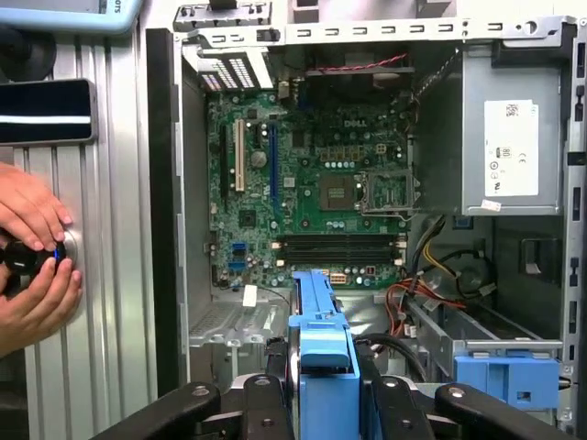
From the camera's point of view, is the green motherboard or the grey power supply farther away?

The green motherboard.

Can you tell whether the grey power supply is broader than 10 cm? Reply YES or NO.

YES.

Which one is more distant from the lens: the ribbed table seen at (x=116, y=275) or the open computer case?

The ribbed table.

